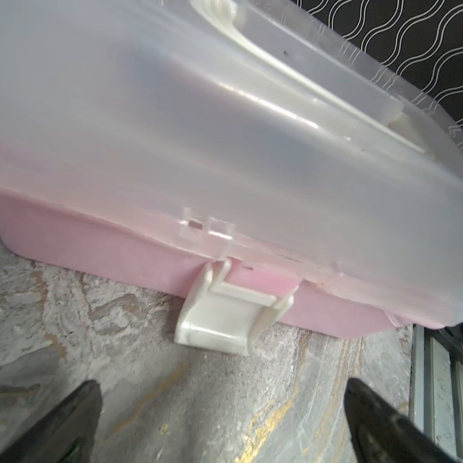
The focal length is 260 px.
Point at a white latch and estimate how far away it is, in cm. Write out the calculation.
Position in the image: (226, 314)
Edges: (188, 295), (268, 327)
Size in pixels = √((268 − 188)² + (327 − 295)²) = 86 px
True size ≈ 4.7 cm
Distance = focal length × true size / size in pixels = 260 × 4.7 / 86 = 14.2 cm
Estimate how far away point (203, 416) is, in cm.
13.2
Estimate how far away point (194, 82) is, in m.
0.065
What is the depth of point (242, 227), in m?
0.097
